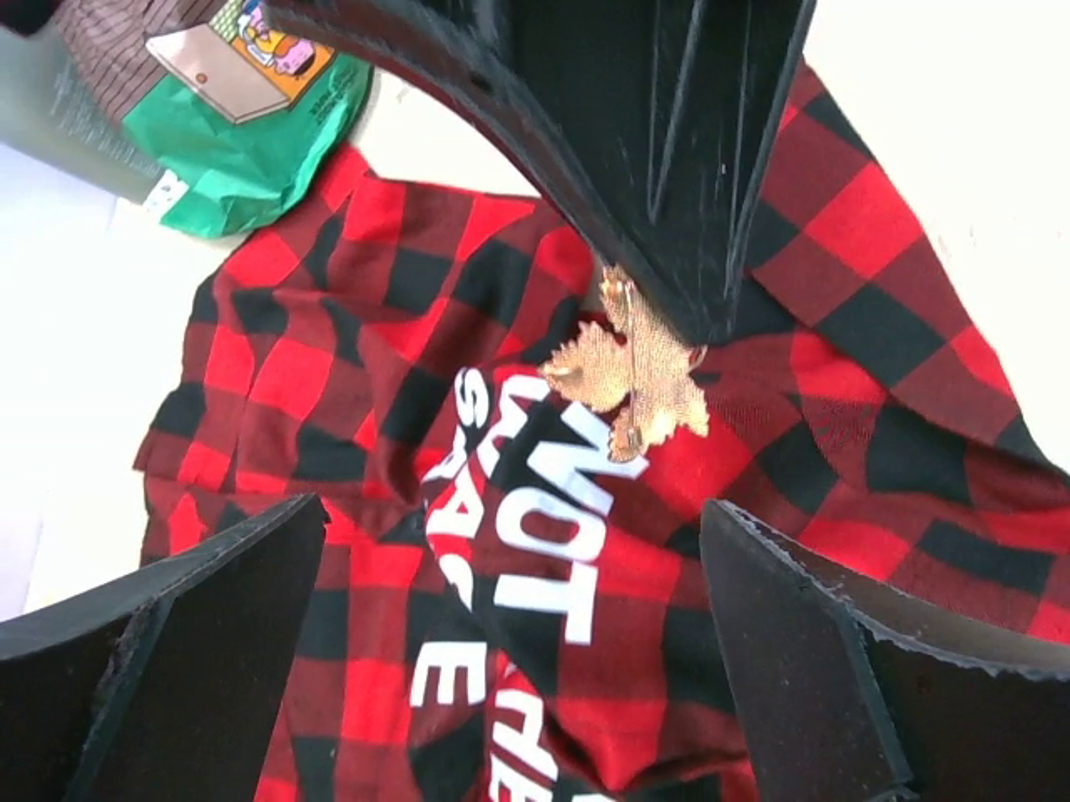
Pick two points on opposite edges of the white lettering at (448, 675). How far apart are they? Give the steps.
True span ≈ 2.5 cm
Endpoints: (448, 642), (448, 704)
Apparent span = 704 − 642 = 62 px
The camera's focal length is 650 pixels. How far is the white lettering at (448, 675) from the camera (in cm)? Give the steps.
Depth = focal length × true span ÷ apparent span = 650 × 2.5 ÷ 62 = 26.2 cm
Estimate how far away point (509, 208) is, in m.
0.352
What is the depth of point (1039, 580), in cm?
20.6
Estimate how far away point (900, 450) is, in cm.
25.8
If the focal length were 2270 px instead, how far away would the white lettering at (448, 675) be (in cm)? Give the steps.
Depth = focal length × true span ÷ apparent span = 2270 × 2.5 ÷ 62 = 91.5 cm
